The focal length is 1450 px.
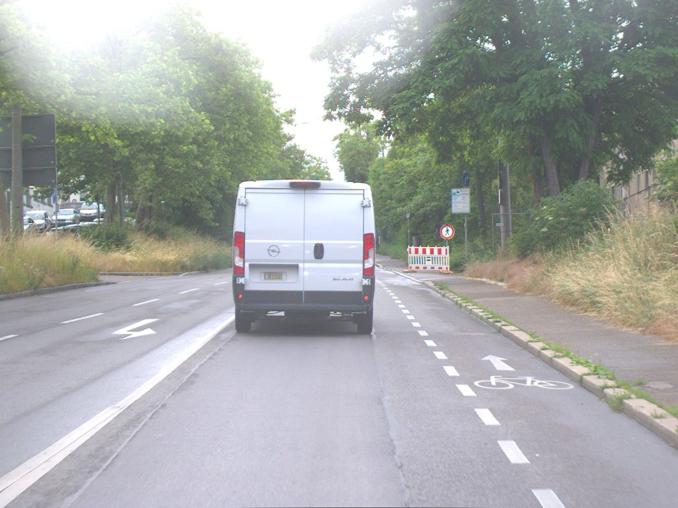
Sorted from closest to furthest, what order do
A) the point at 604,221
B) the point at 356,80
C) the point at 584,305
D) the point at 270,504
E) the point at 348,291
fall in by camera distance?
1. the point at 270,504
2. the point at 348,291
3. the point at 584,305
4. the point at 604,221
5. the point at 356,80

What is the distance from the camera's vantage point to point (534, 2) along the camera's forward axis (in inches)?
1496

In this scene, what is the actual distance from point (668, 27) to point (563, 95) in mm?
3081

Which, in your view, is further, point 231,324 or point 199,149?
point 199,149

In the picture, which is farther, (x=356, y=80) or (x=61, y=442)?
(x=356, y=80)

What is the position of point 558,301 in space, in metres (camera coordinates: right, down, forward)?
(4.20, 0.90, 27.75)

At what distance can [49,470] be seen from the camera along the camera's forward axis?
9.10 m

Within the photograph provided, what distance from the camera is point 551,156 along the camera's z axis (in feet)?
125

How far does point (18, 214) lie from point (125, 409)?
28549 mm

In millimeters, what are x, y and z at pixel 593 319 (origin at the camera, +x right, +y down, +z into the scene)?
(3898, 1000, 22206)

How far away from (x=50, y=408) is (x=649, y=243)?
15657 millimetres

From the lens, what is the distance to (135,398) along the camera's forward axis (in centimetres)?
1282

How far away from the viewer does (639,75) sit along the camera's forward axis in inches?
1478

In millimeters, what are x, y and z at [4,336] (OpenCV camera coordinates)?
(-4677, 1148, 20328)

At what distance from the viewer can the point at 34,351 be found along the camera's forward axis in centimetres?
1808

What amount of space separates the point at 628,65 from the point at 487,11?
3826 millimetres

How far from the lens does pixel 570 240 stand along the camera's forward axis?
32.2 m

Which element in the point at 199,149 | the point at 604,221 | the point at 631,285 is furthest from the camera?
the point at 199,149

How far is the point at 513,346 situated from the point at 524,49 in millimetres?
20402

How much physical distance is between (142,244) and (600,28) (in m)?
27.1

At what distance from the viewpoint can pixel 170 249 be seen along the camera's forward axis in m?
56.8

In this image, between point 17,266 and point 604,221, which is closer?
point 604,221

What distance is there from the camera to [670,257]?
2451 centimetres
